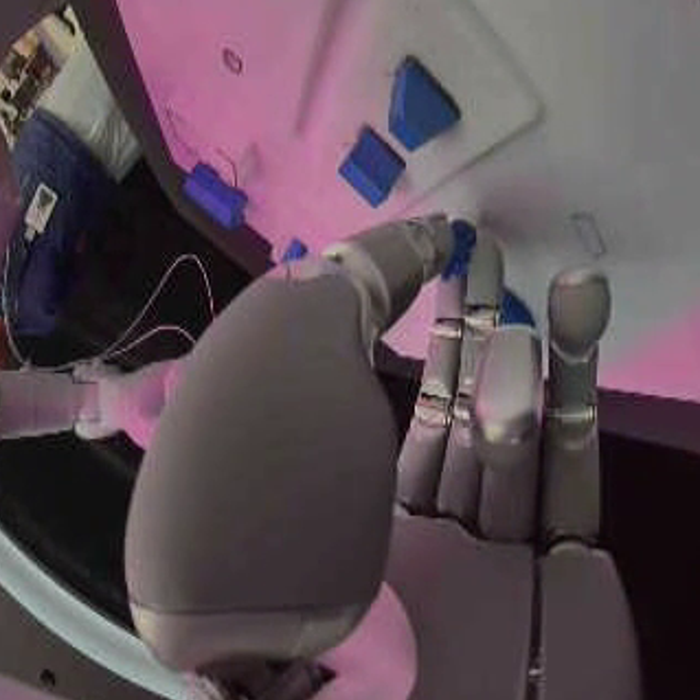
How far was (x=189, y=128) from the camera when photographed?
0.201 m

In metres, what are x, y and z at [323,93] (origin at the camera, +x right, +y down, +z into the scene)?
(-0.013, -0.091, 0.114)

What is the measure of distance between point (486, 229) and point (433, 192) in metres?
0.028

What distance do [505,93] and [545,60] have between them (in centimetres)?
1.4

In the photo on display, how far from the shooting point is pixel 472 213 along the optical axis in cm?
12.2

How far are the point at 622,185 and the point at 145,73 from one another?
0.312 meters

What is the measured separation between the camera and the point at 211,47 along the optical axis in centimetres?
11.1

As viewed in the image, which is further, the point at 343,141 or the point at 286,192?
the point at 286,192

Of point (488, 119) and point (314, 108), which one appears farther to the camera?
point (314, 108)

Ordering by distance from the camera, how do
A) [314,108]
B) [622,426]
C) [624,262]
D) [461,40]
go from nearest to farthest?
[461,40] → [624,262] → [314,108] → [622,426]

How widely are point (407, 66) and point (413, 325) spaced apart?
0.236 meters

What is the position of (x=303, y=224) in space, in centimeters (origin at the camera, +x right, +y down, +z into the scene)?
(-4.0, -8.5, 24.3)

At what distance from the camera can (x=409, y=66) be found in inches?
2.85

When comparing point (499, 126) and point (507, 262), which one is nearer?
point (499, 126)

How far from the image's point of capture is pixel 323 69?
10.2 cm

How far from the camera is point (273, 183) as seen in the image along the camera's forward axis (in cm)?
21.3

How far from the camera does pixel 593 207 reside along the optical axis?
3.06 inches

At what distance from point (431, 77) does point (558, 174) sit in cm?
5.1

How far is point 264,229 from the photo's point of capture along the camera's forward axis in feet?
1.043

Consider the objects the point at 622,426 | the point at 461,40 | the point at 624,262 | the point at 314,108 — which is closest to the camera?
the point at 461,40

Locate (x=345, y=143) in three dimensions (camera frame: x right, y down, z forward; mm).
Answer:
(-3, -77, 126)

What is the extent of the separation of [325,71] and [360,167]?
0.040 meters

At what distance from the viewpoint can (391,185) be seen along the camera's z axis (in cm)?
11.1
